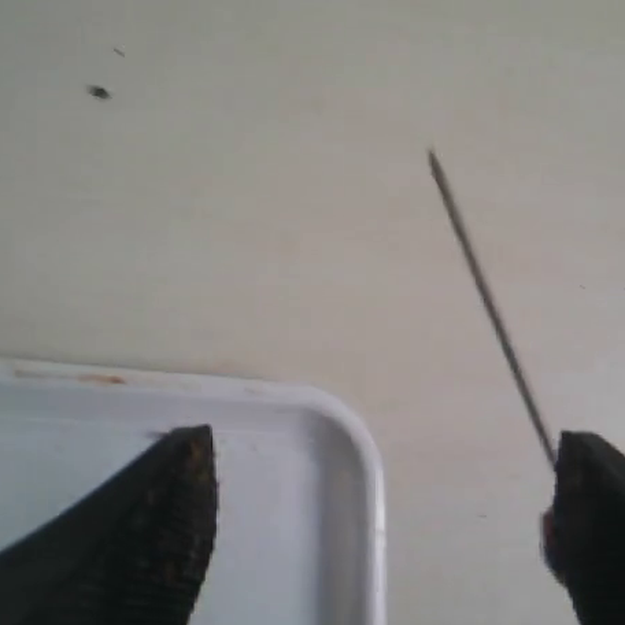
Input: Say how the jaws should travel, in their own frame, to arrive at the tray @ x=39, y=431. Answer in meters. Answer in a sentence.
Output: You'd move 0.106 m to the left, 0.037 m down and 0.077 m forward.
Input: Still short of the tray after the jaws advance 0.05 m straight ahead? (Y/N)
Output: Y.
